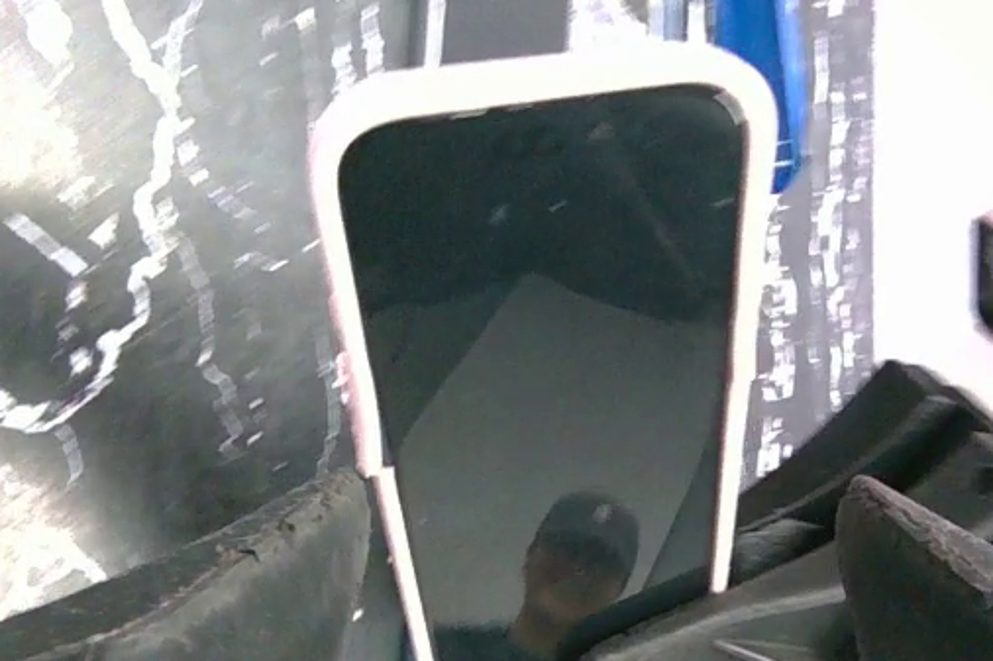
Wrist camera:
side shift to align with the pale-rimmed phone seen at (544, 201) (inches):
0.3 left
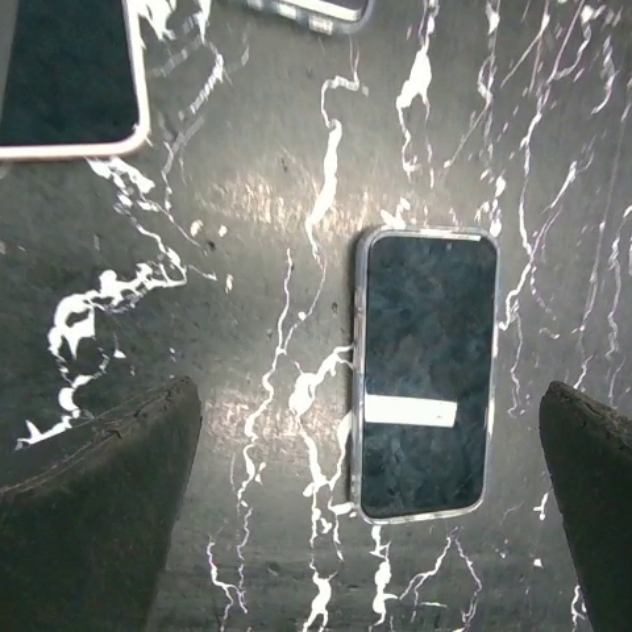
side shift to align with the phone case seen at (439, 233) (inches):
1.3 right
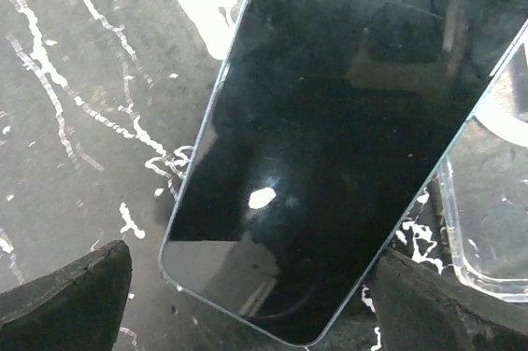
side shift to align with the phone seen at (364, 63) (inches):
1.3 right
